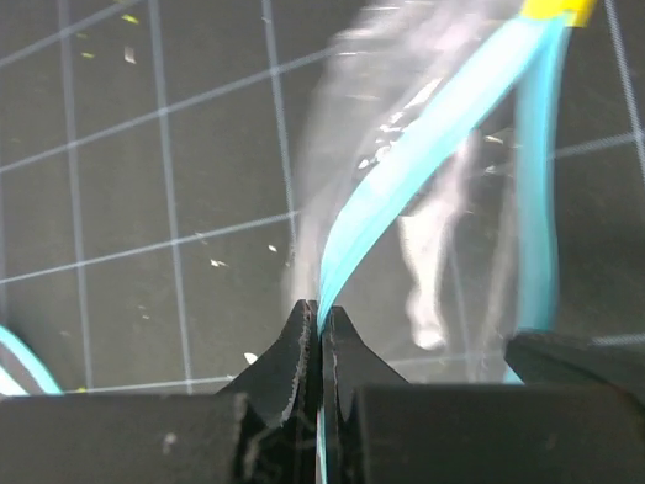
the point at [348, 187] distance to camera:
0.32 m.
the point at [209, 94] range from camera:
0.38 m.
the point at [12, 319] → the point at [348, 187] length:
0.35 m.
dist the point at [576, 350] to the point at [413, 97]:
0.23 m.
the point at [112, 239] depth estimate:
0.41 m.
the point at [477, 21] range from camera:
0.30 m.
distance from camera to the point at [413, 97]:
0.31 m.
